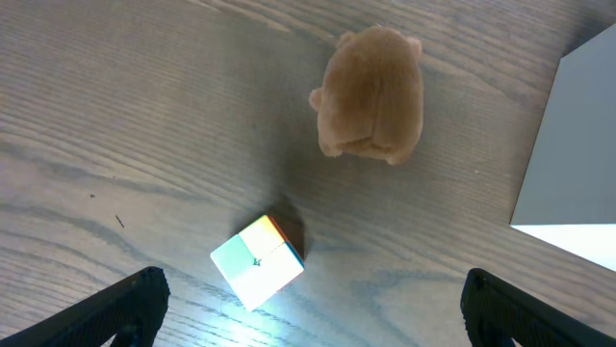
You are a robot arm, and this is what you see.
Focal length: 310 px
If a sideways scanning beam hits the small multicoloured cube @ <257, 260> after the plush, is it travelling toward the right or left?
Left.
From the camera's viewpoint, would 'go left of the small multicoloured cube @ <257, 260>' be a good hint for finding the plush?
No.
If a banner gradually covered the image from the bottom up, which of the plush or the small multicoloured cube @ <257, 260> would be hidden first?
The small multicoloured cube.
